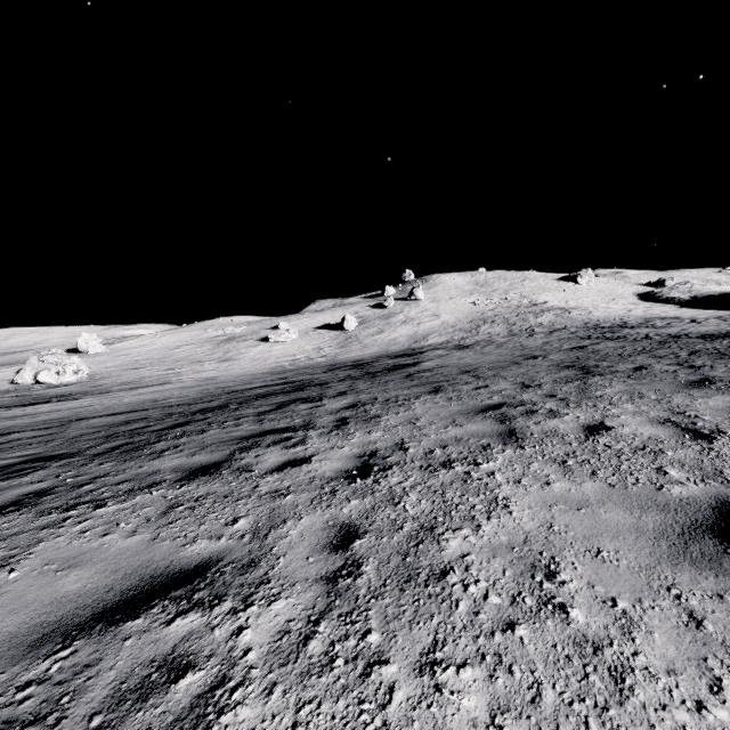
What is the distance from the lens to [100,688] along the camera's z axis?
180cm

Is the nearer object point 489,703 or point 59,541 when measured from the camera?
point 489,703

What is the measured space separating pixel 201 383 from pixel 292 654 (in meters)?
24.4

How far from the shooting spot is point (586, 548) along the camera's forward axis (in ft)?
8.30

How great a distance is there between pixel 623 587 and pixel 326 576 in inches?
71.5

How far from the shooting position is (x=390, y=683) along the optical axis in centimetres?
172

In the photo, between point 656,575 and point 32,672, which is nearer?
point 32,672

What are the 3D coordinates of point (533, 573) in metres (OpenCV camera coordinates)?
(1.08, 1.33, 2.34)

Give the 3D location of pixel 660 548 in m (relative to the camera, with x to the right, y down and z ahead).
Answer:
(2.00, 1.24, 2.47)

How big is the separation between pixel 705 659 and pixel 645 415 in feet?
14.7

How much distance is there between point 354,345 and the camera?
4188 centimetres

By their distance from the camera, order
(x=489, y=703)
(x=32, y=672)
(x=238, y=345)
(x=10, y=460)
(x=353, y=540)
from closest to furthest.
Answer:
1. (x=489, y=703)
2. (x=32, y=672)
3. (x=353, y=540)
4. (x=10, y=460)
5. (x=238, y=345)

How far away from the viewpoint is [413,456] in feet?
15.0

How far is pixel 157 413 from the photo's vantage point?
11.0 meters

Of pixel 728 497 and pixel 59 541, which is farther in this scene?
pixel 59 541

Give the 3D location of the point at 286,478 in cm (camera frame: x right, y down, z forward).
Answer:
(-91, 133, 426)

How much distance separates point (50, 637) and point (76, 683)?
500 millimetres

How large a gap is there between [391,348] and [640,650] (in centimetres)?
3557

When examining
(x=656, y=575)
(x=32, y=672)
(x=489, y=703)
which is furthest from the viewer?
(x=656, y=575)

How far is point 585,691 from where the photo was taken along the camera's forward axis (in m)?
1.61

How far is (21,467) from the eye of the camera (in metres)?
5.94

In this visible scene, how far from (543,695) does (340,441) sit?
4074 mm

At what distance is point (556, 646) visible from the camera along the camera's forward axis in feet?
6.02
